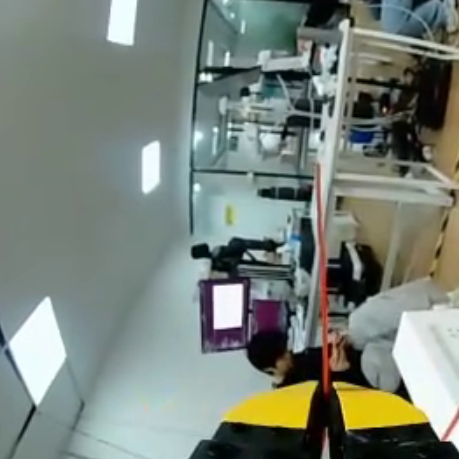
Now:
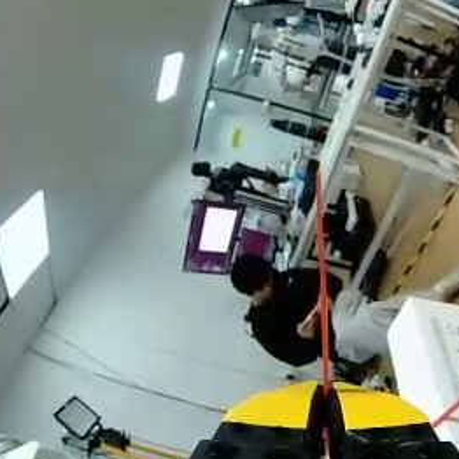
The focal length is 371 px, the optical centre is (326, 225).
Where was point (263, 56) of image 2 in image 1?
[237, 130]
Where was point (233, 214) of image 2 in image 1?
[240, 288]
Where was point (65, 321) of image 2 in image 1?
[96, 421]
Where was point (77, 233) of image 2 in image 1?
[92, 334]
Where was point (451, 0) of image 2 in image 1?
[397, 30]
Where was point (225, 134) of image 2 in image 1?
[217, 213]
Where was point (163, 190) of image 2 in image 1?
[168, 279]
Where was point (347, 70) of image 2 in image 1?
[318, 124]
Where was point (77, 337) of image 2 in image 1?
[111, 434]
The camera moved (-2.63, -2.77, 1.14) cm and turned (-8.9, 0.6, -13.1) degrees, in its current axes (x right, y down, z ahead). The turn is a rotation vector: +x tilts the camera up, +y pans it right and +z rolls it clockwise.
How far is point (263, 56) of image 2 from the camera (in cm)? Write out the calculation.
Match in image 1: (237, 130)
Lens distortion: too large to triangulate
Depth by eye: about 538.4 cm
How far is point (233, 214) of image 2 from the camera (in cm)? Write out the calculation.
Match in image 1: (240, 288)
Lens distortion: small
Without the rotation = (240, 288) rotated by (8.9, -0.6, 13.1) degrees = (231, 209)
Shift in y = 209 - 214 = -5 px, too small to triangulate
Depth by eye: about 249.8 cm
